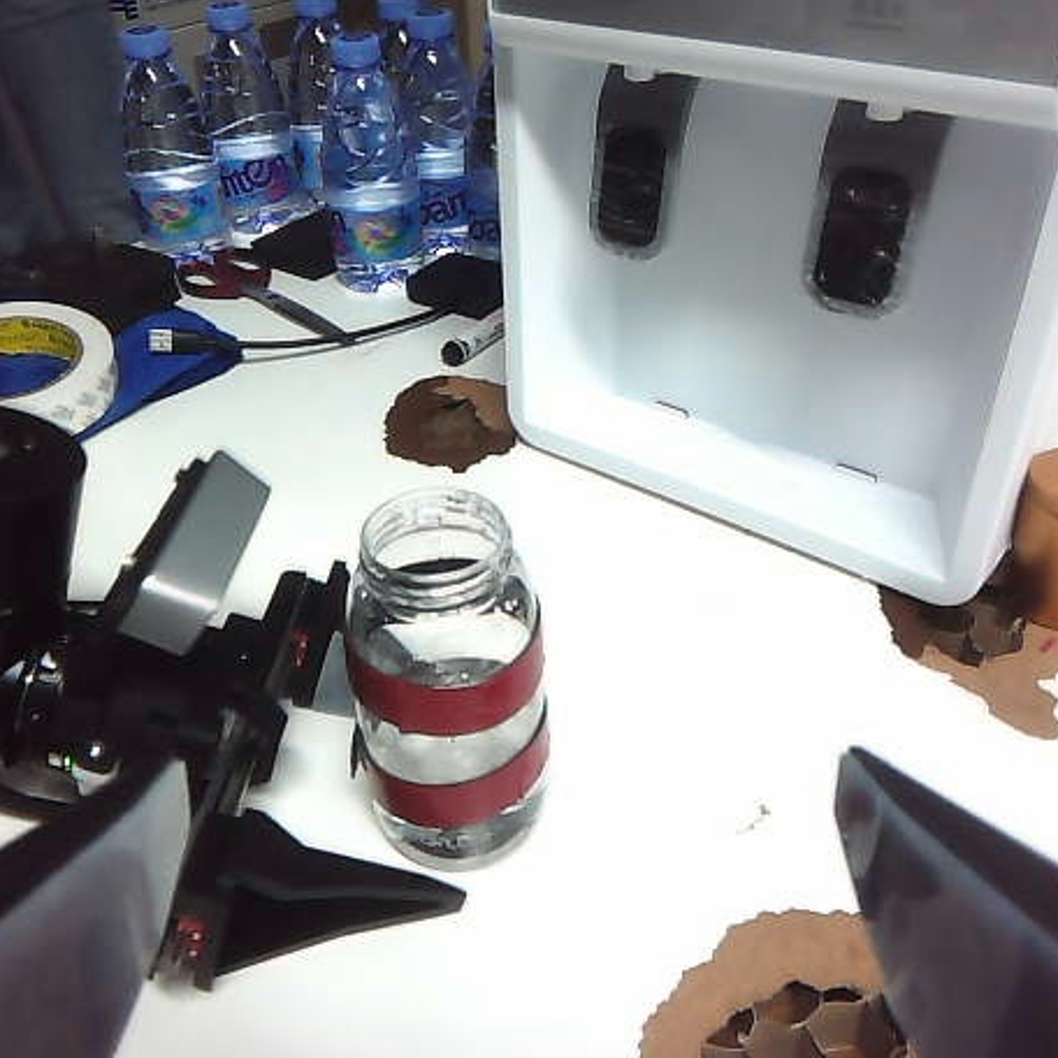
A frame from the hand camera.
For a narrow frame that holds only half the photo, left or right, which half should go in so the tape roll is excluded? right
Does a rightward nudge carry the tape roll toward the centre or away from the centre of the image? toward the centre
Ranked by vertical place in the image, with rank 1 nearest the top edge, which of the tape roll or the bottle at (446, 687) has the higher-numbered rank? the bottle
